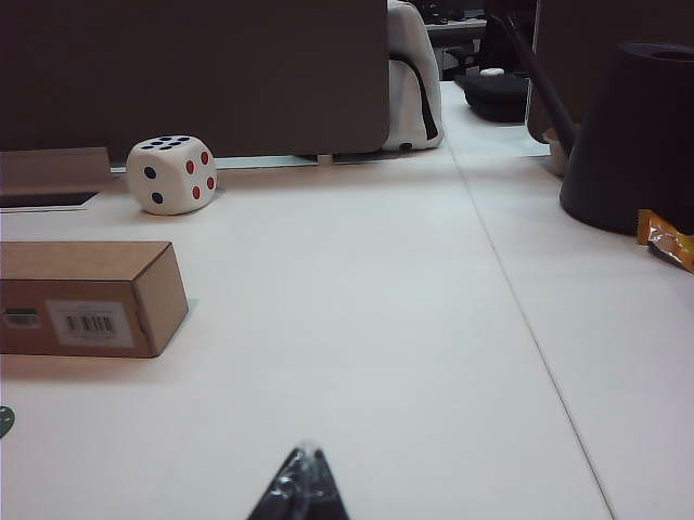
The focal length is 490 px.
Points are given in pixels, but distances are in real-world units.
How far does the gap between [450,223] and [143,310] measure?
333 mm

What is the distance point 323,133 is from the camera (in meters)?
0.736

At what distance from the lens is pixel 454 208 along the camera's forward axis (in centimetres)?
58.6

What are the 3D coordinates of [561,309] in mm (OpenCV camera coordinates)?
(166, 41, 396)

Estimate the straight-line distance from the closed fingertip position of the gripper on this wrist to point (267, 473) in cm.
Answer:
20.1

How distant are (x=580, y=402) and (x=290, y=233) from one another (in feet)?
1.123

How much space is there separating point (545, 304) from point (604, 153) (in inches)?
7.77

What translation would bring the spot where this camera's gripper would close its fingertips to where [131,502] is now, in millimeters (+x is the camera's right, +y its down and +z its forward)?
(-109, 93, 168)

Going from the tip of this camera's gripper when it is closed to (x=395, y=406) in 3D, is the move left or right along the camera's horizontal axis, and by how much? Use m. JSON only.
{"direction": "right", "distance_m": 0.036}

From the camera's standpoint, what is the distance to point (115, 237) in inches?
22.33

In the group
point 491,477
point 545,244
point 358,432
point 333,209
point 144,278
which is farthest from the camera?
point 333,209

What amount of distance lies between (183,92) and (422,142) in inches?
14.42

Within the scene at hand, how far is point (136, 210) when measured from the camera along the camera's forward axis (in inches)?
25.04

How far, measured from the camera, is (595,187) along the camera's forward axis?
51.1cm

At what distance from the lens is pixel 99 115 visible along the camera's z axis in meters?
0.738

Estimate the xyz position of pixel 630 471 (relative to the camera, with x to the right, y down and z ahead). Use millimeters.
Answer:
(148, 114, 263)

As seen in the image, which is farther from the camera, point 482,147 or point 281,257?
point 482,147

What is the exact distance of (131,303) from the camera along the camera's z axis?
1.145 feet

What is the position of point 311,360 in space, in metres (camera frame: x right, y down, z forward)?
(-0.030, 0.074, 0.357)

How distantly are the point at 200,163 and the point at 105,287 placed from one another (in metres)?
0.308

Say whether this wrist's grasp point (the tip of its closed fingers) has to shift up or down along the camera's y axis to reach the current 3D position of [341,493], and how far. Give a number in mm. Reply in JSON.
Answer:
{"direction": "down", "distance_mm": 87}

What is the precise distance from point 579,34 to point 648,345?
463mm

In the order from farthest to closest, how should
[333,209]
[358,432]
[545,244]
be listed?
[333,209]
[545,244]
[358,432]

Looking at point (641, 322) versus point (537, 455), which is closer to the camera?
point (537, 455)

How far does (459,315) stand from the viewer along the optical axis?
1.300 ft

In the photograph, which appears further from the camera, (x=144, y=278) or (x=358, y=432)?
(x=144, y=278)

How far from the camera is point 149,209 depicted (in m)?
0.620
